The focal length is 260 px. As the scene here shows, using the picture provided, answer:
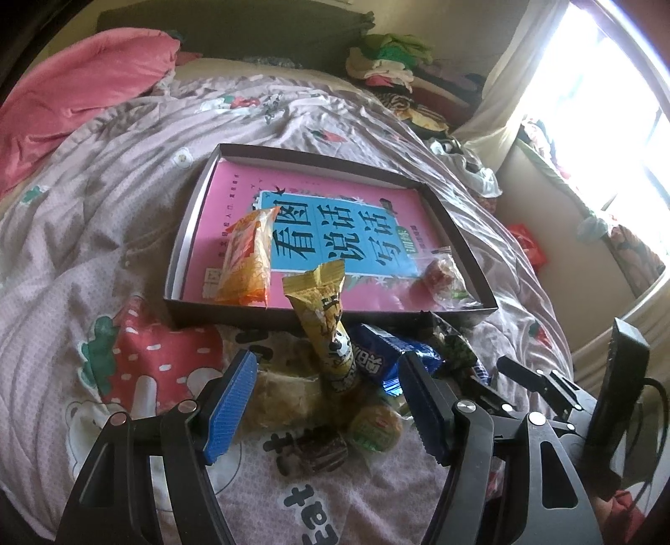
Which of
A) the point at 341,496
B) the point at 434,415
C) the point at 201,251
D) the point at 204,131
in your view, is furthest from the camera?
the point at 204,131

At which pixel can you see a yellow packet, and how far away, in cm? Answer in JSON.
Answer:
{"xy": [327, 330], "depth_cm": 13.8}

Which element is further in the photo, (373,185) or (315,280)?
(373,185)

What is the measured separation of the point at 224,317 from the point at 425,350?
0.446 feet

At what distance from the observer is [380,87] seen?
4.018ft

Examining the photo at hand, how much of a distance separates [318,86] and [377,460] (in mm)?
1012

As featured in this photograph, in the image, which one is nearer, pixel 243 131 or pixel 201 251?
pixel 201 251

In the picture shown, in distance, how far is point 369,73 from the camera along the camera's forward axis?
3.881ft

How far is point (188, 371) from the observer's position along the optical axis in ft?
0.460

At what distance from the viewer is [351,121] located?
562 millimetres

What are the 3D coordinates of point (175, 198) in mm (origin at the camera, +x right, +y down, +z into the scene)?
(-151, -86, 210)

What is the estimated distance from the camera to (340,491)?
5.21 inches

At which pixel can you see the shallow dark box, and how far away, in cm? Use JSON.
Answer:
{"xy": [456, 234], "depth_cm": 30.3}

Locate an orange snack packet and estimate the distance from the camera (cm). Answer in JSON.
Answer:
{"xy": [247, 260], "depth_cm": 15.8}

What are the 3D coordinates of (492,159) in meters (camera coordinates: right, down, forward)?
(1.115, -0.868, 1.355)

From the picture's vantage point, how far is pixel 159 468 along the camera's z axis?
0.100m

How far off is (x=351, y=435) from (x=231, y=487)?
0.084m

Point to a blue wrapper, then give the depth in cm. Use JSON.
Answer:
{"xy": [377, 356], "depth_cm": 15.6}

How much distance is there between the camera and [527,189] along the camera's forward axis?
1.233 metres

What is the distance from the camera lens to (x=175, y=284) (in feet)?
0.517

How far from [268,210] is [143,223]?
12.5 centimetres

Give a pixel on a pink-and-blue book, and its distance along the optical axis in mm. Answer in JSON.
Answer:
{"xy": [335, 234], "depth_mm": 262}
